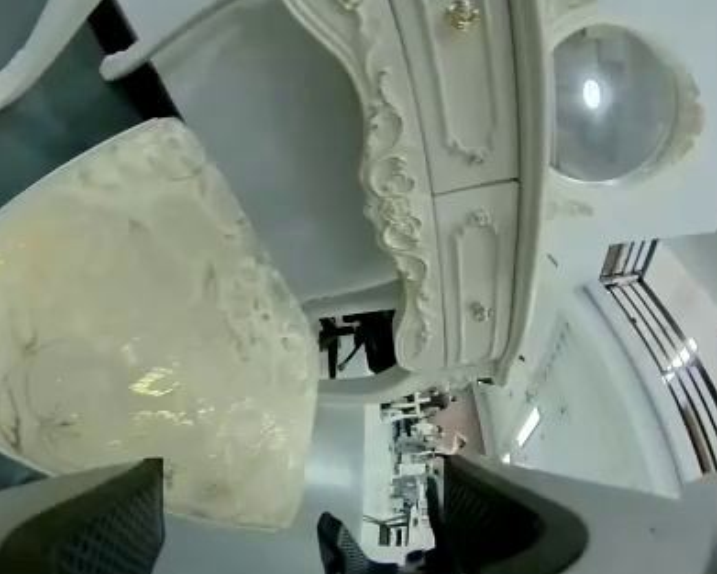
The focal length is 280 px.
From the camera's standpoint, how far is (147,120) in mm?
586

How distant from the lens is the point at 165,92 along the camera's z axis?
1.800ft

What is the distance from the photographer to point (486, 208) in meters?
0.375

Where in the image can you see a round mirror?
(611, 96)

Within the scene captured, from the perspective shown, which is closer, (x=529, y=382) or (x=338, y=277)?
(x=338, y=277)

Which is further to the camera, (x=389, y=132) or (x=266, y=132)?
(x=266, y=132)

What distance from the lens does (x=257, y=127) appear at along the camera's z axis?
0.642 metres

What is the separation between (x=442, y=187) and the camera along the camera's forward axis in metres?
0.361

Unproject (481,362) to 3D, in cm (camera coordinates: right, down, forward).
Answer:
(26.4, 15.2, 56.5)

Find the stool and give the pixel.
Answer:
[103, 345]

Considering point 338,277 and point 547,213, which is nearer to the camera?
point 547,213

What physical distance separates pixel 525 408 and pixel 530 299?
473.5cm

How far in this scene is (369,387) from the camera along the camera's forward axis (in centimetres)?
65.0

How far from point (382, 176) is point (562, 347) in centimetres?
394.1

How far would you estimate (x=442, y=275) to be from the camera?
0.439 metres

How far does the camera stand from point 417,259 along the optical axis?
0.420 meters

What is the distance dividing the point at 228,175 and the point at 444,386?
80.4cm

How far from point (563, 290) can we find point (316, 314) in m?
3.192

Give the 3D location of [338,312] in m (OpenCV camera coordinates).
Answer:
(-0.068, 0.087, 0.952)
